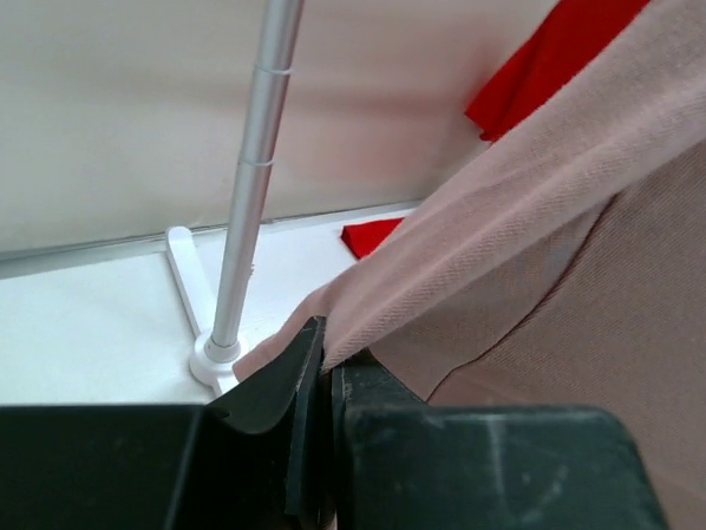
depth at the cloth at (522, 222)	10.6 cm
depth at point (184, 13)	43.2 cm
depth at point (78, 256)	52.9 cm
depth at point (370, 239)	67.2 cm
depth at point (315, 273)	61.0 cm
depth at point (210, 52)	47.0 cm
